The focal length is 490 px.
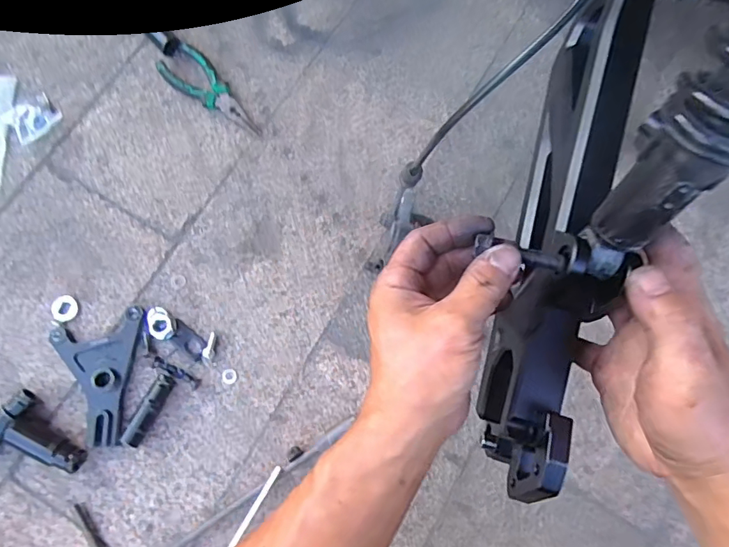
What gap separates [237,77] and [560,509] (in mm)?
626

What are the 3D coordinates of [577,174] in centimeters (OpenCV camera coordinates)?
(13.2, -6.2, 31.6)

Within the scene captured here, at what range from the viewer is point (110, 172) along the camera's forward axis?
22.70 inches

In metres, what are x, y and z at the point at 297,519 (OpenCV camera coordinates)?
(-0.036, 0.129, 0.256)

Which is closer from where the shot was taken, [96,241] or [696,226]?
[96,241]

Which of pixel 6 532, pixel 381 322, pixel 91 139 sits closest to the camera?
pixel 381 322

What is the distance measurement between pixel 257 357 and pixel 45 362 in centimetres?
22.9

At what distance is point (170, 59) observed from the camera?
0.613m

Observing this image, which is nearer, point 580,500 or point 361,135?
point 580,500

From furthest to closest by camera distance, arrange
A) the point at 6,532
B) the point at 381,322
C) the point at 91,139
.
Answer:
the point at 91,139
the point at 6,532
the point at 381,322

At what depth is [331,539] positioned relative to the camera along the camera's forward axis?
0.250 metres

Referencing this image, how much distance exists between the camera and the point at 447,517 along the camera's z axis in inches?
20.28

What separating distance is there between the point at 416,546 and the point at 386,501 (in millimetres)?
294

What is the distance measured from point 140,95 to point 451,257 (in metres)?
0.499

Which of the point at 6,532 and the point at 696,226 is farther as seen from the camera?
the point at 696,226

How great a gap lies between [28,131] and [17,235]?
128 millimetres

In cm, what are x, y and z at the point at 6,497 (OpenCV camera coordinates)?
(-36.4, 22.7, 47.4)

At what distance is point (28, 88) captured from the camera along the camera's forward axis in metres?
0.589

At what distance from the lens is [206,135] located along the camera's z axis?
0.598 metres

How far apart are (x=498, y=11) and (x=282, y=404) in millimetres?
584

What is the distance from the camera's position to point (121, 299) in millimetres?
542

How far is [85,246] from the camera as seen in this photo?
55.3 cm

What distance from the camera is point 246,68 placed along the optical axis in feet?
2.048
